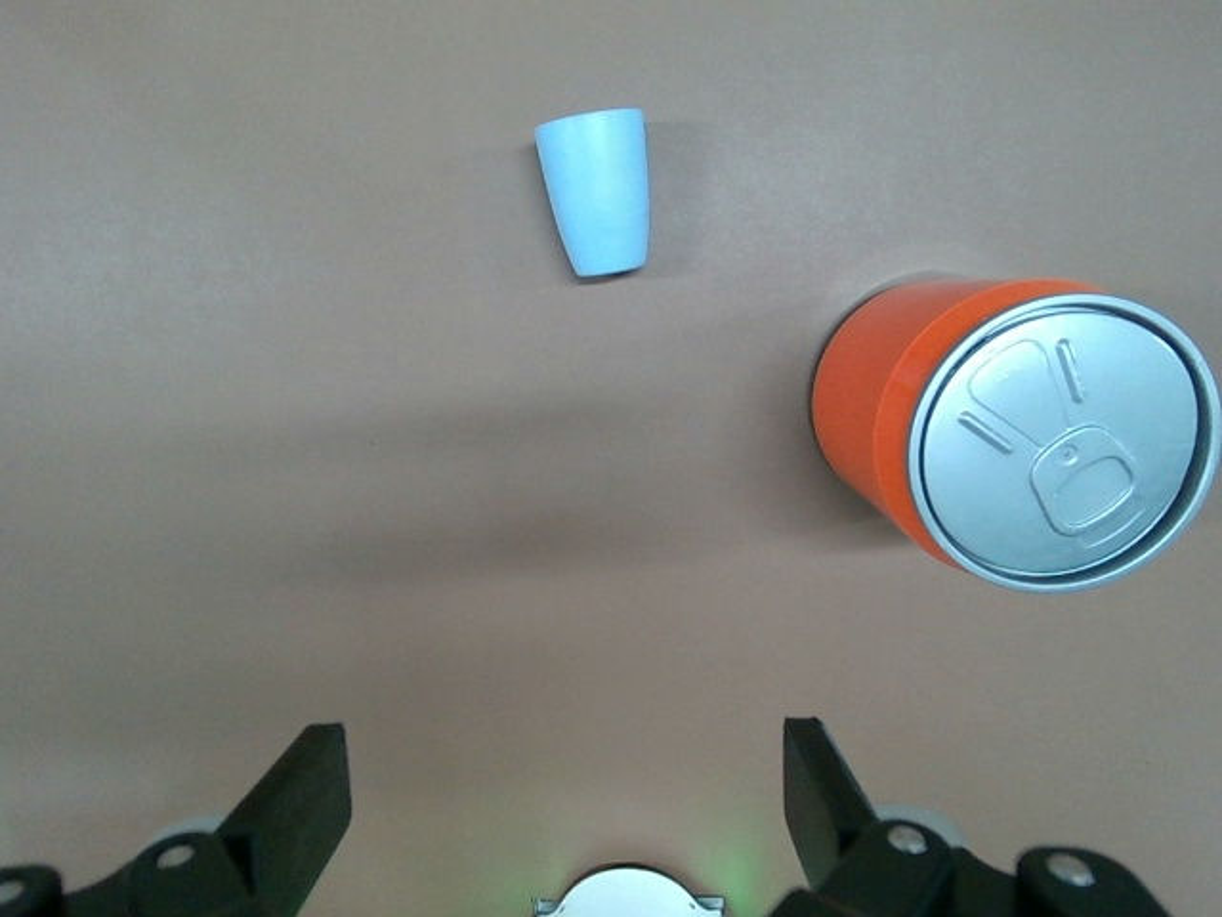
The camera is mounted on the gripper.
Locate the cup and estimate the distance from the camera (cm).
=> <596, 190>, 51.3 cm
